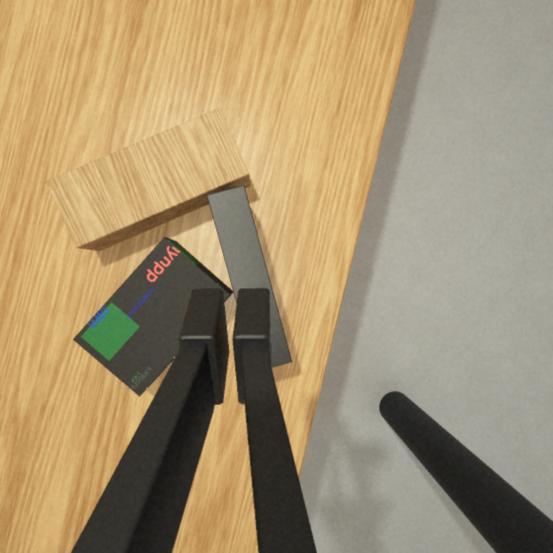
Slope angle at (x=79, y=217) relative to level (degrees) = 0°
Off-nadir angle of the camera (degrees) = 2°
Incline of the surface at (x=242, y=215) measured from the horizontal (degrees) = 0°
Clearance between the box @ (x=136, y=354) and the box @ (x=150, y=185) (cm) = 2.3 cm
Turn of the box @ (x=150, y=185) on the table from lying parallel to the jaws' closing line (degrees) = 23°
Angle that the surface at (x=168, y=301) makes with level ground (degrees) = 0°
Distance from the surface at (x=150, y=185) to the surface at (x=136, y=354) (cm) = 16.4 cm
